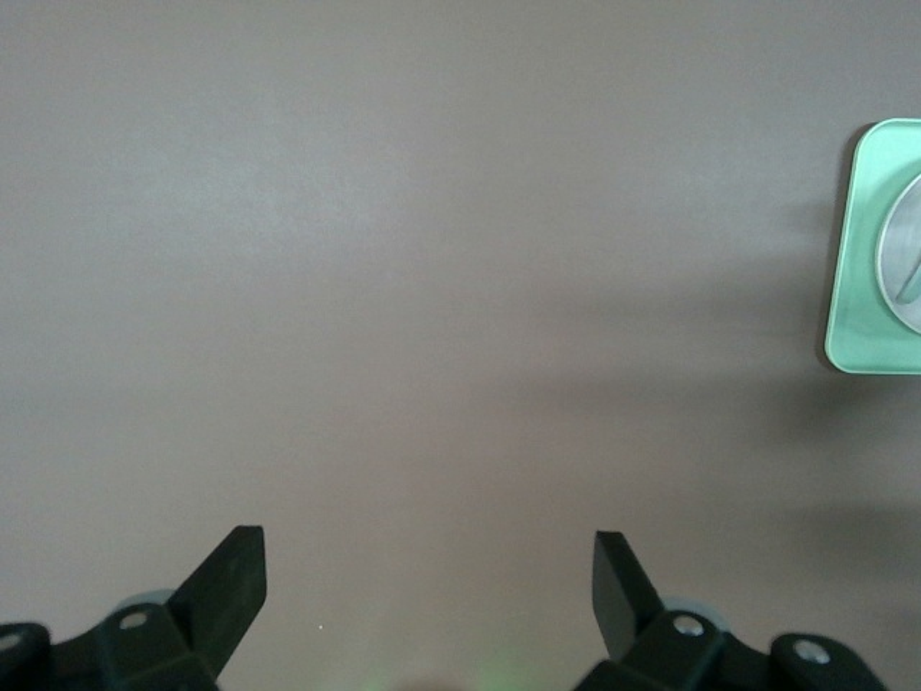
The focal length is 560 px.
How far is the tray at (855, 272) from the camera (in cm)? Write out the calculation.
Actual size ~ 26.2 cm
Edges: (872, 127), (872, 373)
Apparent size = 373 - 127 = 246 px
Distance = focal length * actual size / apparent size = 560 * 26.2 / 246 = 59.6 cm
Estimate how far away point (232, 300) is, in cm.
59.4
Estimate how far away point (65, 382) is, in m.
0.607
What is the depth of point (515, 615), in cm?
66.8
